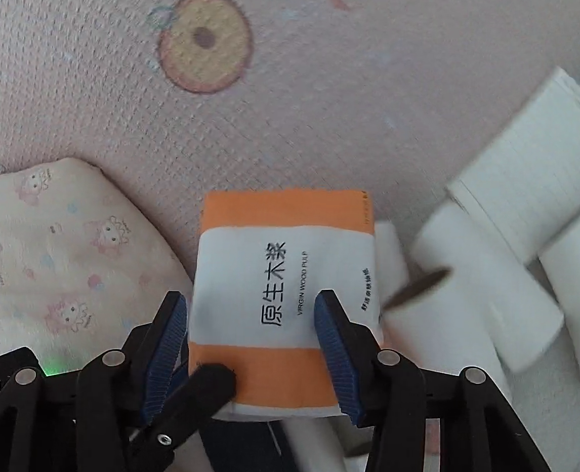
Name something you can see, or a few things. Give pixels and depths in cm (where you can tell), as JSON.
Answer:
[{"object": "printed cushion", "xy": [43, 269]}, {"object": "orange-and-white tissue pack", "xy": [281, 259], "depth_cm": 12.5}]

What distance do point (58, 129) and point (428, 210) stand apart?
257 mm

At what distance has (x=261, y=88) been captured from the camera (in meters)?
0.148

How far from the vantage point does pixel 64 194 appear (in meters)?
0.179

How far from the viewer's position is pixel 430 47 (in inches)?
4.82

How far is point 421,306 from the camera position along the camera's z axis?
133mm

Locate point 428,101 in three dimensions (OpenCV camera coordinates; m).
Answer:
(0.076, -0.069, 0.144)

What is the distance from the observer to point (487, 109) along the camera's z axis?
14.0 centimetres

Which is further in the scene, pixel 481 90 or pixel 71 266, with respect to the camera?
pixel 71 266

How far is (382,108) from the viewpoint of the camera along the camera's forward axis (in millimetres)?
151

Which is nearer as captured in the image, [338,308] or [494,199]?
[338,308]

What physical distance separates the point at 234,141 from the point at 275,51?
6.0 cm

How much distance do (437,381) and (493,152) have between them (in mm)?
148

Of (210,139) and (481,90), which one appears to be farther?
(210,139)

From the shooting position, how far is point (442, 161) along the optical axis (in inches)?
6.64

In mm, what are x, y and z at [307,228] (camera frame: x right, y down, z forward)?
(7, -3, 127)

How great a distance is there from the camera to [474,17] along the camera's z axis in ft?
0.346

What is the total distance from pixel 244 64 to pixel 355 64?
2.19 inches
